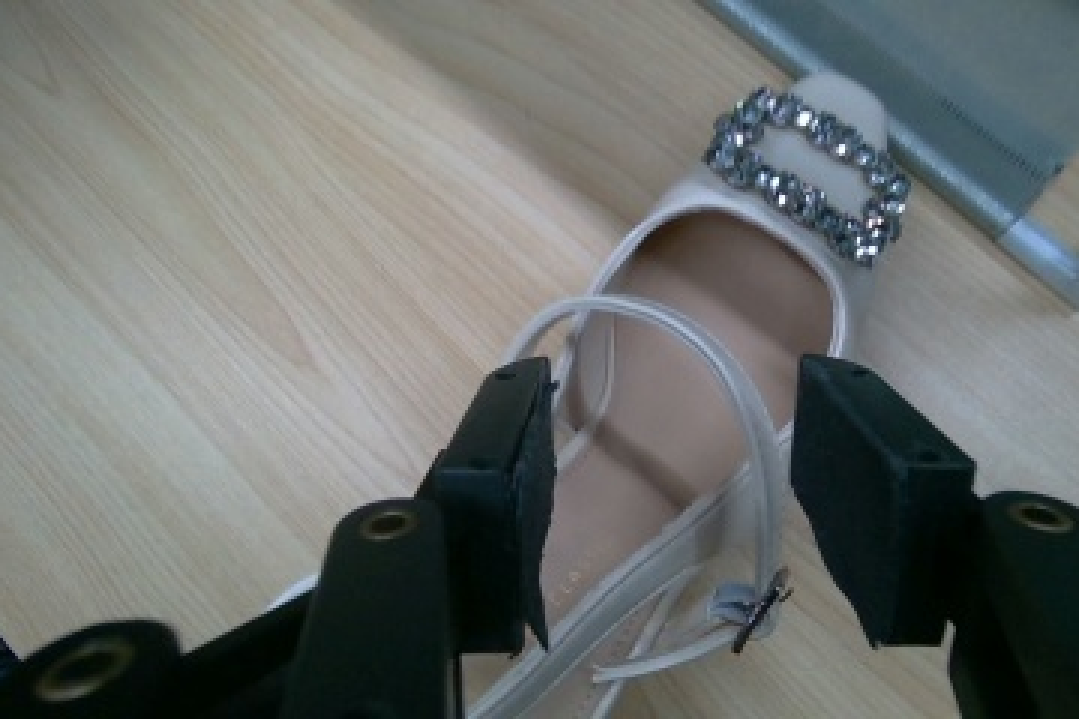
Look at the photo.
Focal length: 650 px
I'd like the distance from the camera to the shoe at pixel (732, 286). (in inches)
7.4 in
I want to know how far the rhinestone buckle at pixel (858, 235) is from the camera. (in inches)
6.9 in
